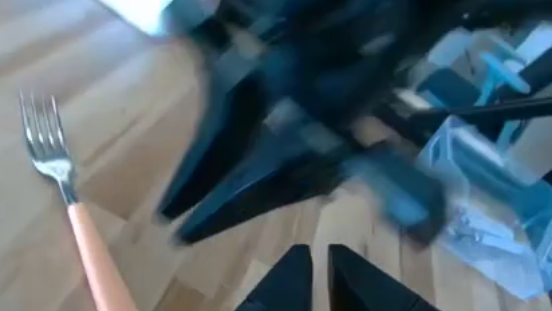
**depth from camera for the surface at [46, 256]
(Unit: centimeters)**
24.4 centimeters

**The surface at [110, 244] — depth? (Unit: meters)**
0.270 meters

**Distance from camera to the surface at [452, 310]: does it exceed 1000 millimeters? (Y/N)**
N

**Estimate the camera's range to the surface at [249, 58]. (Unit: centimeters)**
20.8 centimeters

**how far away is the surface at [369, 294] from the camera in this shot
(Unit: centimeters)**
7.4 centimeters

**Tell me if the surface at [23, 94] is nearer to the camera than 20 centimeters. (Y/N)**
N

